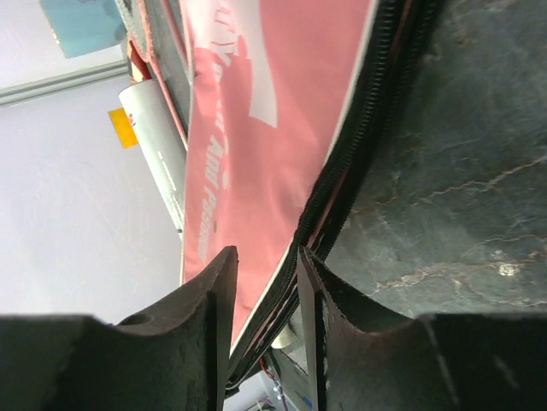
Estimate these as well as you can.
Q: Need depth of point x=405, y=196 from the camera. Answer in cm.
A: Close to 13.0 centimeters.
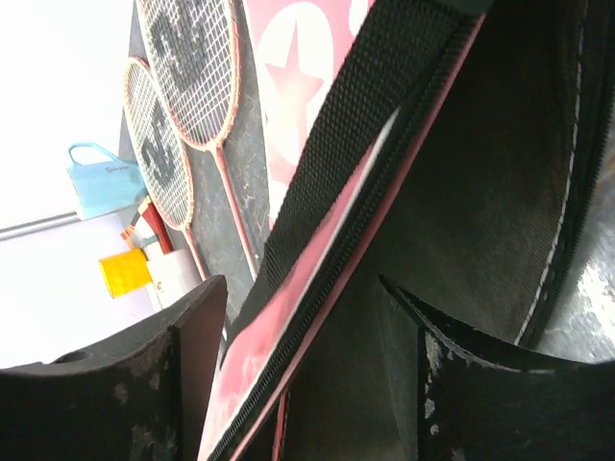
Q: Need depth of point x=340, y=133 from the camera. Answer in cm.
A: Close to 9.5 centimeters.
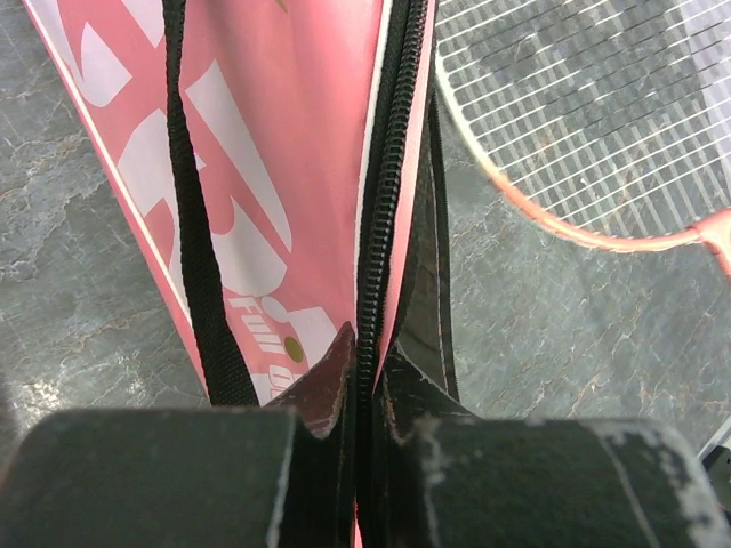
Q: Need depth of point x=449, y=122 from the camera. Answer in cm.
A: Close to 33.6 centimeters.
